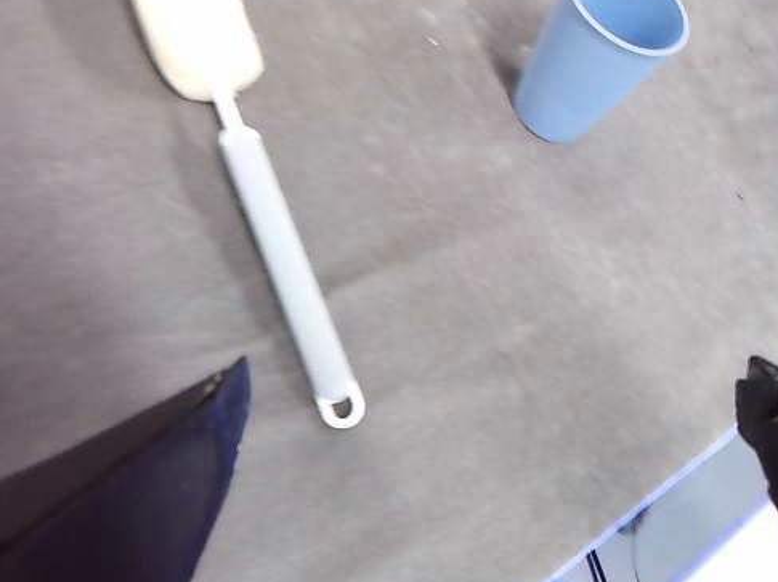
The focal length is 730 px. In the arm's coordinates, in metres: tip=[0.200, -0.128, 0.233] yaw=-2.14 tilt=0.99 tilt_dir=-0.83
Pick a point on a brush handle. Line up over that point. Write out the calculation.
Brush handle: at (249, 164)
Where the gripper would land: (301, 577)
Offset right in the picture ≈ -0.057 m
Offset up in the picture ≈ 0.186 m
Picture right, in the arm's axes = (cos(yaw), sin(yaw)) = (cos(-2.14), sin(-2.14)) = (-0.539, -0.842)
Picture up, in the arm's axes = (-sin(yaw), cos(yaw)) = (0.842, -0.539)
Move = offset right × picture right + offset up × picture up = -0.057 × (-0.539, -0.842) + 0.186 × (0.842, -0.539) = (0.187, -0.052) m
Goal = tip + move = (0.200, -0.128) + (0.187, -0.052) = (0.387, -0.180) m
Length of the move = √(0.187² + (-0.052)²) = 0.194 m
Already lined up (within 0.02 m)? 0.194 ≥ 0.02, so no
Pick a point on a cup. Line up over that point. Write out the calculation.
Cup: at (619, 4)
Where the gripper would land: (301, 577)
Offset right in the picture ≈ 0.138 m
Offset up in the picture ≈ 0.323 m
Picture right, in the arm's axes = (cos(yaw), sin(yaw)) = (cos(-2.14), sin(-2.14)) = (-0.539, -0.842)
Picture up, in the arm's axes = (-sin(yaw), cos(yaw)) = (0.842, -0.539)
Move = offset right × picture right + offset up × picture up = 0.138 × (-0.539, -0.842) + 0.323 × (0.842, -0.539) = (0.198, -0.290) m
Goal = tip + move = (0.200, -0.128) + (0.198, -0.290) = (0.398, -0.418) m
Length of the move = √(0.198² + (-0.290)²) = 0.351 m
Already lined up (within 0.02 m)? 0.351 ≥ 0.02, so no
